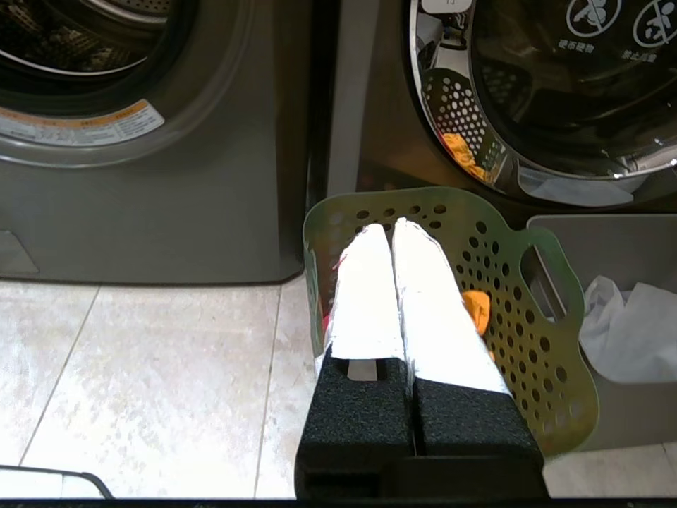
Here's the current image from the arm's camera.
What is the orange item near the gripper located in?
The orange item is in the green perforated basket.
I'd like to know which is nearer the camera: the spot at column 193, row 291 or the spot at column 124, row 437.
The spot at column 124, row 437
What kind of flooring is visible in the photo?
The floor is covered with light-coloured tiles.
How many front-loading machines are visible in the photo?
Two front-loading machines are visible.
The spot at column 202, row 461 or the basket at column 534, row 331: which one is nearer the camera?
The basket at column 534, row 331
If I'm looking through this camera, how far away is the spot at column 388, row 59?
20.7 inches
